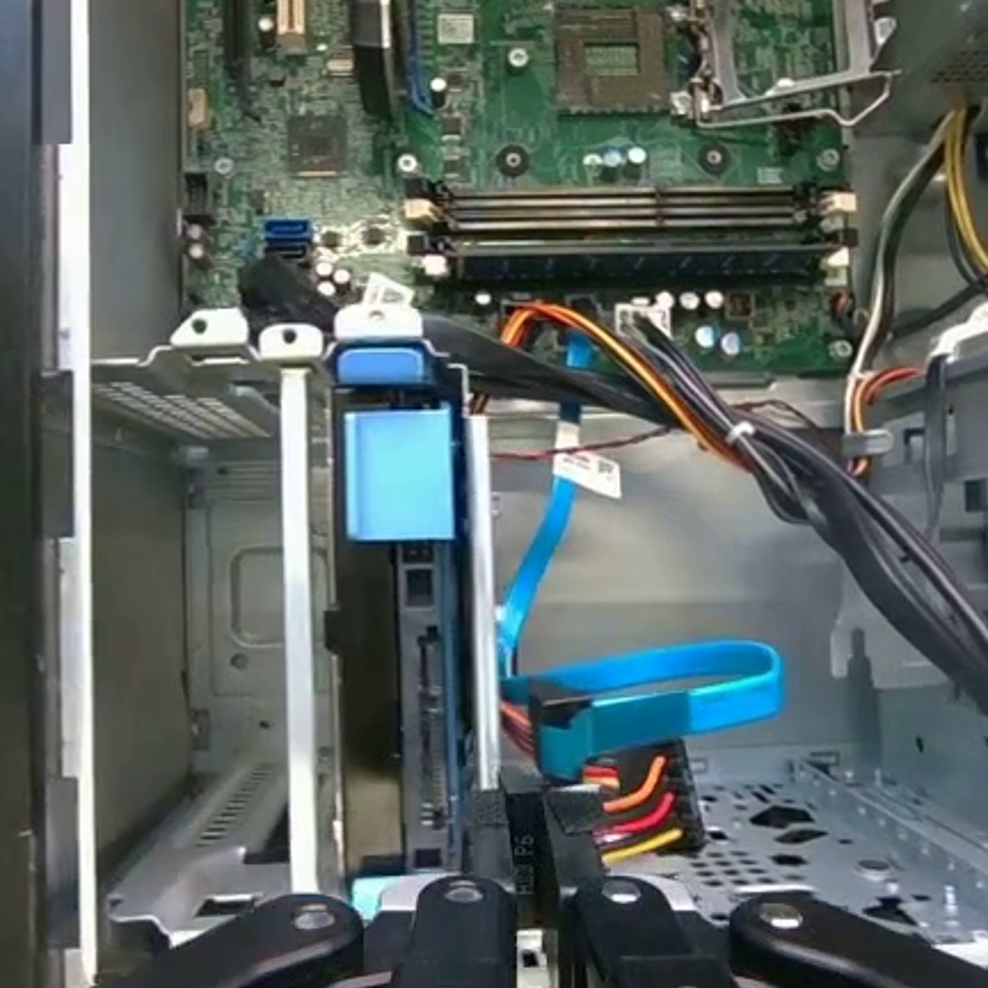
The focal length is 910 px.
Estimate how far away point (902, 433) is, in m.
0.293
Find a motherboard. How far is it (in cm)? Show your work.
Position in the image: (440, 108)
Edges: (186, 148), (845, 148)
Size in the image = 845 - 186 = 659 px
Physical size ~ 24.3 cm
Distance from the camera = focal length * physical size / size in the image = 910 * 24.3 / 659 = 33.6 cm
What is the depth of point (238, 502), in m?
0.336
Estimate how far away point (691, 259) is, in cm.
30.9
